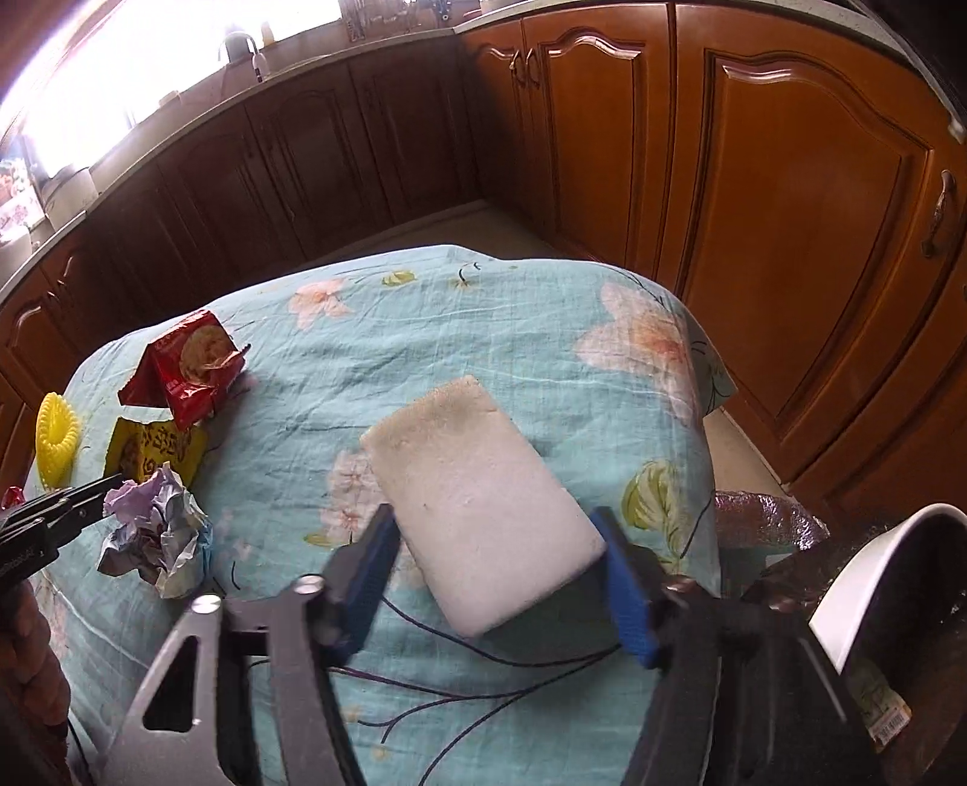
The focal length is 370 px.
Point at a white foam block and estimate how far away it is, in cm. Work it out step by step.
Pixel: (478, 502)
Edges: (407, 543), (542, 460)
Size in pixels = √((542 - 407)² + (543 - 460)²) = 158 px
Physical size ≈ 4.7 cm
Depth = focal length · physical size / size in pixels = 370 · 4.7 / 158 = 11.0 cm
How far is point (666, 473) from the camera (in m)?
0.128
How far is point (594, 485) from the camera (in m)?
0.132
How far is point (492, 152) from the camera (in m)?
1.011
